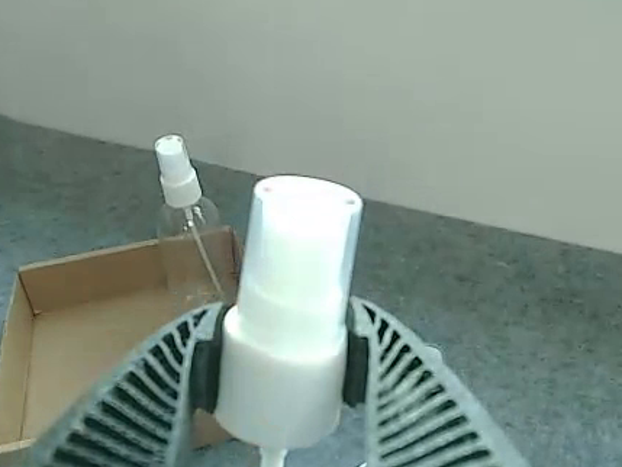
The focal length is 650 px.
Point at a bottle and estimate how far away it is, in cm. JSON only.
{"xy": [189, 229], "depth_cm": 41.4}
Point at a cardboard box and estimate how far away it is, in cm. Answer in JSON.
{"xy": [83, 309], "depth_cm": 47.3}
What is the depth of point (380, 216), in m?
0.55
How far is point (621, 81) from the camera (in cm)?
42.8
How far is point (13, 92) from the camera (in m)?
0.70
